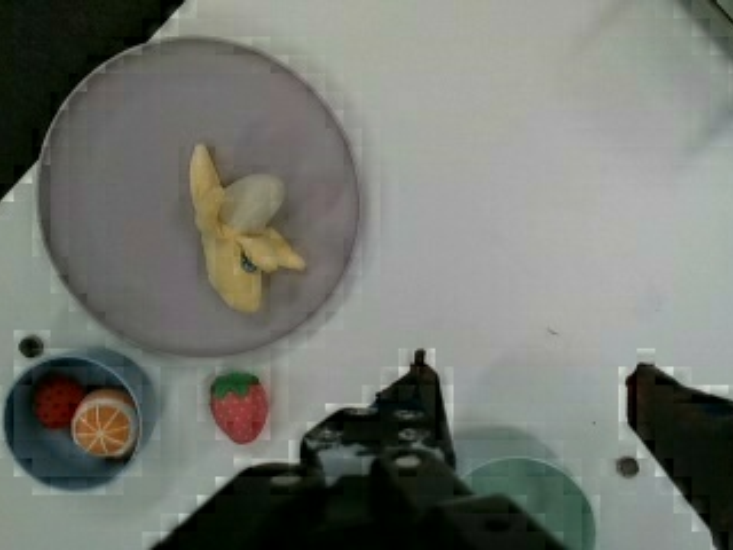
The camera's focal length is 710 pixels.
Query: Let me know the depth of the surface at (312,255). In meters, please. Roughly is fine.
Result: 0.53
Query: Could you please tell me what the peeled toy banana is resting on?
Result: A round plate
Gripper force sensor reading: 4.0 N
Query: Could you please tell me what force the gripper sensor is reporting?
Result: The gripper force sensor is reporting 4.0 N.
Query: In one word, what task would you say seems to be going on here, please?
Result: Sorting
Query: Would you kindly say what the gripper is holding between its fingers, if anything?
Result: Nothing at all
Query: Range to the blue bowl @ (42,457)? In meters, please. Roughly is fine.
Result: 0.51
